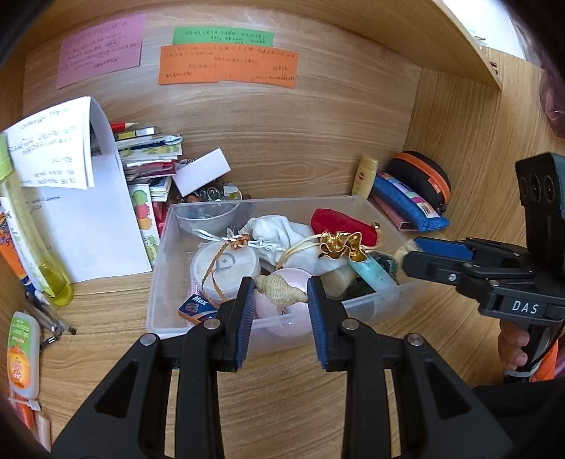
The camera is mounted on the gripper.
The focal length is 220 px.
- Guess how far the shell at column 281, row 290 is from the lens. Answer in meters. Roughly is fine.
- Approximately 0.12 meters
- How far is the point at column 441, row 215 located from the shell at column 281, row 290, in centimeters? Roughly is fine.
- Approximately 45 centimeters
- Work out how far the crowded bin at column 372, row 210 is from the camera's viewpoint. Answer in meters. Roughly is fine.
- Approximately 0.27 meters
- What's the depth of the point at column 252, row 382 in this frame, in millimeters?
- Approximately 153 millimeters
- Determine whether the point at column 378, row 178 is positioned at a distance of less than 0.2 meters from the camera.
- No
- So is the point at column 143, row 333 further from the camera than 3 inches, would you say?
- Yes
